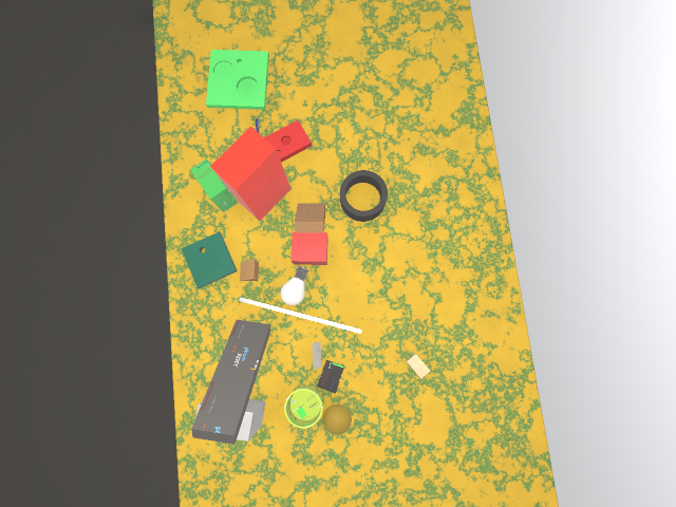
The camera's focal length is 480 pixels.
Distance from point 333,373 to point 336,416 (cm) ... 9.1 cm
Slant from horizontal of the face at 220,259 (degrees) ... 0°
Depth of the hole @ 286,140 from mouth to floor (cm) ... 1.0 cm
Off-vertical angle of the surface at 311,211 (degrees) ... 45°
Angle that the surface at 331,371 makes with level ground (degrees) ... 0°
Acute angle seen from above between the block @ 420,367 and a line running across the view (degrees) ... 50°
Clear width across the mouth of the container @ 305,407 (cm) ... 6.7 cm
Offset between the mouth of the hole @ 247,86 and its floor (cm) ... 1.0 cm
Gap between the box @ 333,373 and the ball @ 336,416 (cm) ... 2.3 cm
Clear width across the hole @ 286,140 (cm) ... 2.3 cm
